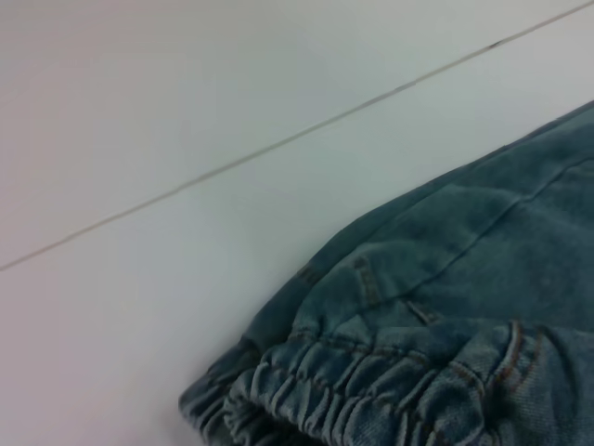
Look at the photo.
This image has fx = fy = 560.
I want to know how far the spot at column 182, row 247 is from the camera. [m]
0.327 m
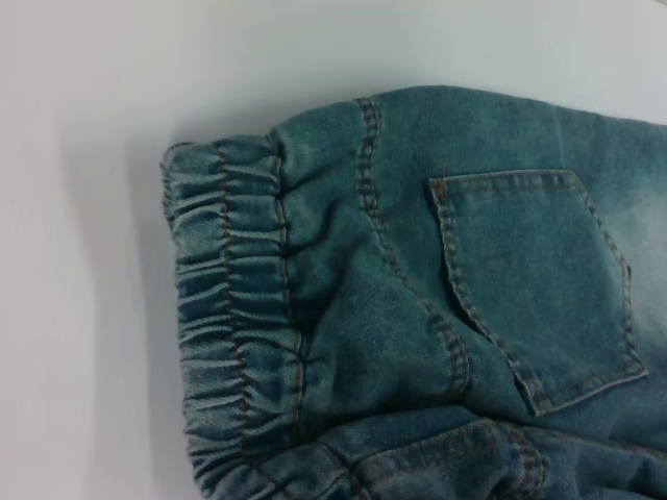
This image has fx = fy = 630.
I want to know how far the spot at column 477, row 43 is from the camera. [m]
0.340 m
